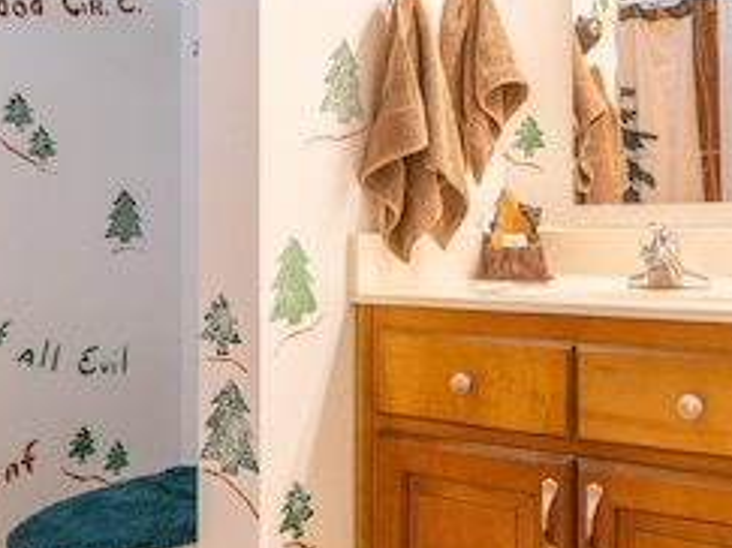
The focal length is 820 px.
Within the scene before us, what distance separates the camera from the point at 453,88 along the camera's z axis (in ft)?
5.10

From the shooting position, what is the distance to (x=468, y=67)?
1551mm

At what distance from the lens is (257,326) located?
1.31m

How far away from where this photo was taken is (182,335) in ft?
8.56

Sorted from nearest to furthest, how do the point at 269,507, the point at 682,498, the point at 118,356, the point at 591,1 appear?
the point at 682,498
the point at 269,507
the point at 591,1
the point at 118,356

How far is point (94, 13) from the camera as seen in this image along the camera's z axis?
229 centimetres

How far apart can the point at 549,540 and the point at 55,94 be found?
167cm

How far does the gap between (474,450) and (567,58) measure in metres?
0.93

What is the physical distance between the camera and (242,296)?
52.2 inches

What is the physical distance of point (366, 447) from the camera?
1479mm

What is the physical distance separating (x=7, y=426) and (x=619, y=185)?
1.57m

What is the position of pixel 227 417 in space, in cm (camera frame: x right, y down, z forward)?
(-20, 22, 136)

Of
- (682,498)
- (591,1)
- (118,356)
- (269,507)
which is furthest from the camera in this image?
(118,356)

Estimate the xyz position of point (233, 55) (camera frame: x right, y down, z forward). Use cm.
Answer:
(-19, -34, 130)

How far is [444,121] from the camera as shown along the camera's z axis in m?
1.44

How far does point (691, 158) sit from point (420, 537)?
94cm

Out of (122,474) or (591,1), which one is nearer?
(591,1)

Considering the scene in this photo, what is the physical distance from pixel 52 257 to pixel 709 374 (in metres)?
1.71

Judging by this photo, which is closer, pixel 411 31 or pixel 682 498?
pixel 682 498

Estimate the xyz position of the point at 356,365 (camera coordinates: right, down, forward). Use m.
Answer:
(0.00, 0.16, 1.48)

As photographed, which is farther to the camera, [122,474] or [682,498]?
[122,474]

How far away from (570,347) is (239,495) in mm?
562

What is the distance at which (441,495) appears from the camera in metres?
1.39
